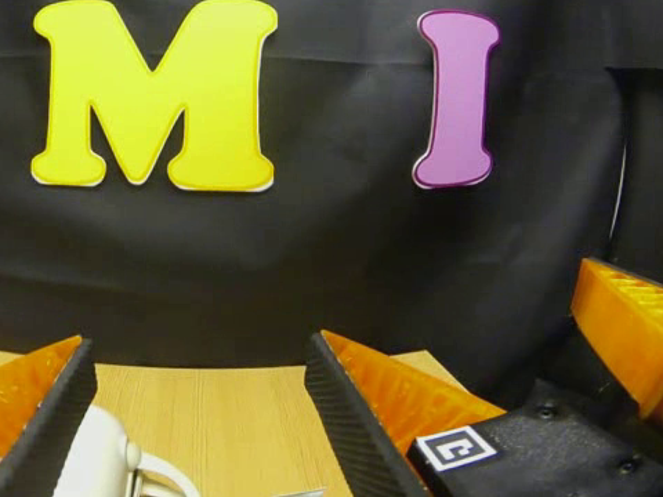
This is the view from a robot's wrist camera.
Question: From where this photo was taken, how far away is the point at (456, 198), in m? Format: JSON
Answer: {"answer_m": 0.693}

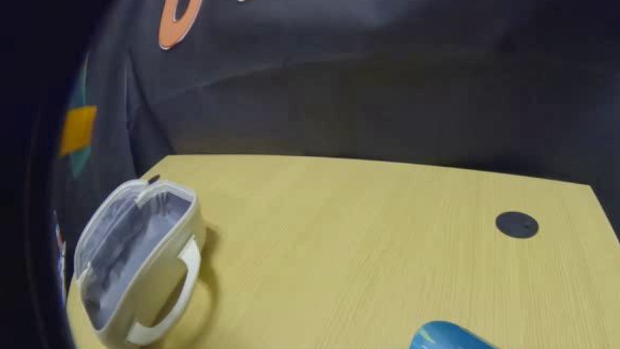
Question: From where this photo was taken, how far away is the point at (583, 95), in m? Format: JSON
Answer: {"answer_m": 0.410}

